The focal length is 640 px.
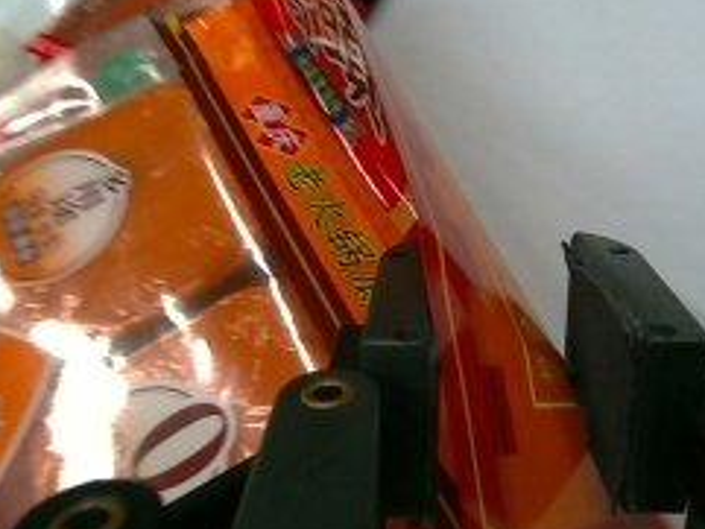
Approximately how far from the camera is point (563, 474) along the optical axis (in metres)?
0.086

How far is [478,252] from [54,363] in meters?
0.093

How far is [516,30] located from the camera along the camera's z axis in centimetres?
17.6

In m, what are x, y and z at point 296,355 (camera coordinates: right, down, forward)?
(-0.010, 0.017, 0.121)

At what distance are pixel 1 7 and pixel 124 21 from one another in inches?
4.50

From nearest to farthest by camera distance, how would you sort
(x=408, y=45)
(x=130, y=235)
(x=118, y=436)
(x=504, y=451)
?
(x=504, y=451) → (x=118, y=436) → (x=130, y=235) → (x=408, y=45)

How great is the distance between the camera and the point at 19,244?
168 millimetres

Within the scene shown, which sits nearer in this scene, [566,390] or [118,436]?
[566,390]

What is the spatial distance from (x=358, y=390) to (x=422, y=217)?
5.7cm

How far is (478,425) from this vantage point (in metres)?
0.089

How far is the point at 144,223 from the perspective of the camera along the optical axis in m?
0.156

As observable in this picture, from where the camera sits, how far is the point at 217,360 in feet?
0.426

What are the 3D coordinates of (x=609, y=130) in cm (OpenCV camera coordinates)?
(6.4, -3.3, 14.9)

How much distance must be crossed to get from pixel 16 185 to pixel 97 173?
0.98 inches

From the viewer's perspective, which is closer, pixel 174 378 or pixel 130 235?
pixel 174 378

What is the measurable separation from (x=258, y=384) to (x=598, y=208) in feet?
0.272

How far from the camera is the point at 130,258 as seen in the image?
6.02 inches

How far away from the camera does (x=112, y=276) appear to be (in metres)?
0.153

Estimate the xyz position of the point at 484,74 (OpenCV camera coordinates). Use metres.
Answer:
(0.037, -0.053, 0.172)

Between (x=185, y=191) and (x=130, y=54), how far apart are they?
5.8cm

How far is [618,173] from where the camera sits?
142mm

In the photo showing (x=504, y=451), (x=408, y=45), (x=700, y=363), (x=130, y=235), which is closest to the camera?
(x=700, y=363)

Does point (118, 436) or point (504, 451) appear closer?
point (504, 451)
